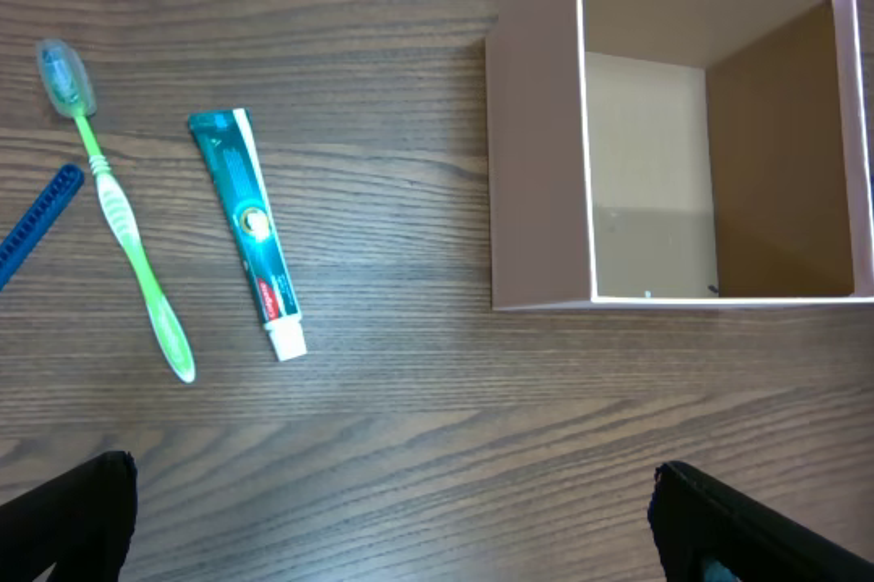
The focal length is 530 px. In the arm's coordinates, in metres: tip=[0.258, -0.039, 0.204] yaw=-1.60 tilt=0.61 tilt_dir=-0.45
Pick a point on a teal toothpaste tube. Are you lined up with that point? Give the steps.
Teal toothpaste tube: pixel (220, 128)
Spot straight below the gripper: (292, 384)
Gap right in the image ~ -0.043 m
Gap up in the image ~ 0.143 m
Image right, in the arm's axes = (cos(yaw), sin(yaw)) = (cos(-1.60), sin(-1.60)) = (-0.029, -1.000)
Image up, in the arm's axes = (-sin(yaw), cos(yaw)) = (1.000, -0.029)
Move = gap right * image right + gap up * image up = -0.043 * (-0.029, -1.000) + 0.143 * (1.000, -0.029) = (0.144, 0.039) m
New position = tip + move = (0.258, -0.039) + (0.144, 0.039) = (0.402, 0.000) m
Length of the move = sqrt(0.144**2 + 0.039**2) = 0.149 m
Lined up (within 0.02 m)? 0.149 >= 0.02, so no
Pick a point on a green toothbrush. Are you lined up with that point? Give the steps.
Green toothbrush: pixel (65, 80)
Spot straight below the gripper: (292, 384)
Gap right in the image ~ -0.118 m
Gap up in the image ~ 0.154 m
Image right, in the arm's axes = (cos(yaw), sin(yaw)) = (cos(-1.60), sin(-1.60)) = (-0.029, -1.000)
Image up, in the arm's axes = (-sin(yaw), cos(yaw)) = (1.000, -0.029)
Move = gap right * image right + gap up * image up = -0.118 * (-0.029, -1.000) + 0.154 * (1.000, -0.029) = (0.157, 0.114) m
New position = tip + move = (0.258, -0.039) + (0.157, 0.114) = (0.415, 0.075) m
Length of the move = sqrt(0.157**2 + 0.114**2) = 0.194 m
Lined up (within 0.02 m)? 0.194 >= 0.02, so no
